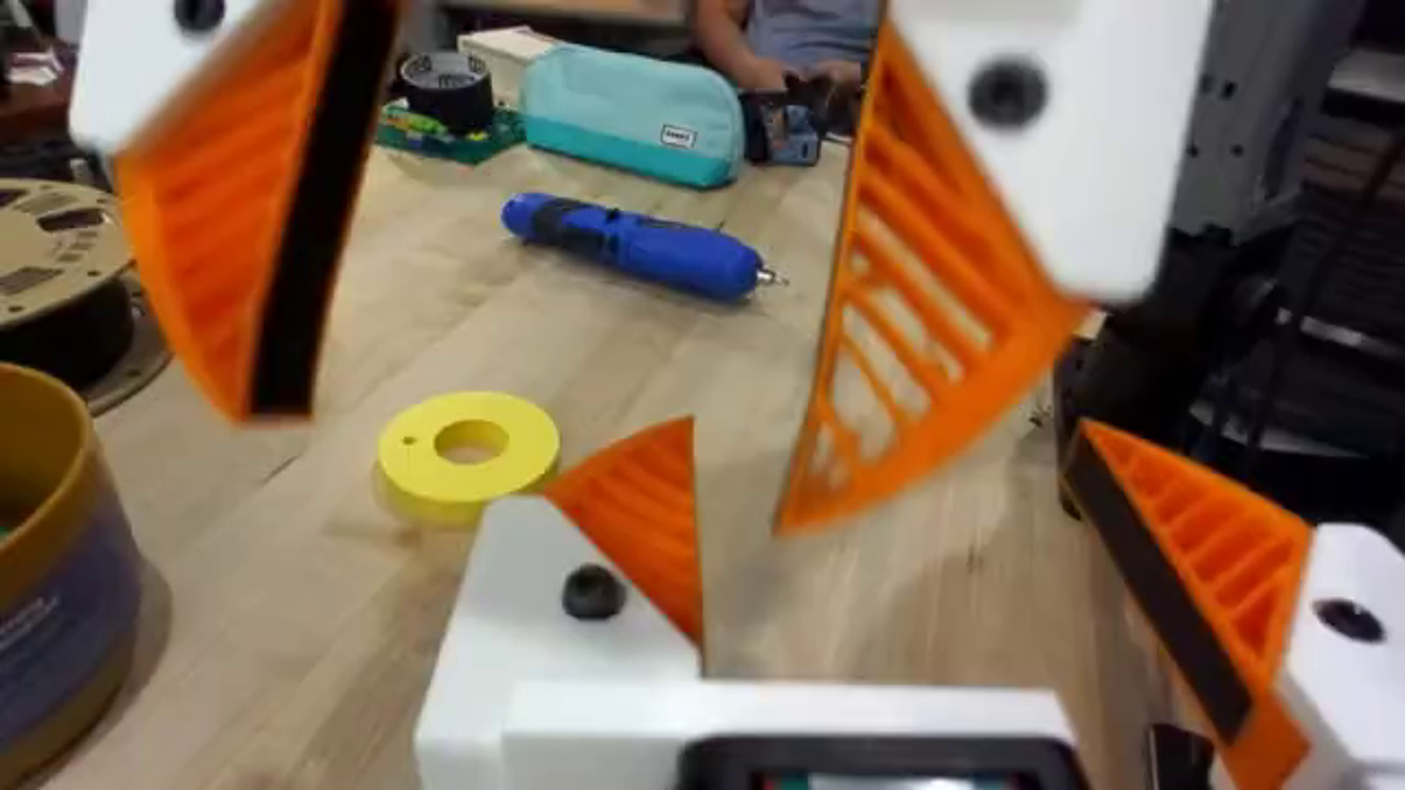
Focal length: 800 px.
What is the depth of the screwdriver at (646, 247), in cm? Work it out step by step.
Physical size ≈ 22.4 cm
Endpoints: (502, 211), (783, 282)
Apparent size = √((783 - 502)² + (282 - 211)²) = 290 px
Distance from the camera = focal length · physical size / apparent size = 800 · 22.4 / 290 = 61.8 cm
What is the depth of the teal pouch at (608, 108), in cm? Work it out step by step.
Physical size ≈ 22.9 cm
Endpoints: (520, 91), (742, 135)
Apparent size = √((742 - 520)² + (135 - 91)²) = 226 px
Distance from the camera = focal length · physical size / apparent size = 800 · 22.9 / 226 = 81.1 cm
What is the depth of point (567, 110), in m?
0.78
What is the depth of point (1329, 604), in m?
0.17
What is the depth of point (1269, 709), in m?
0.14
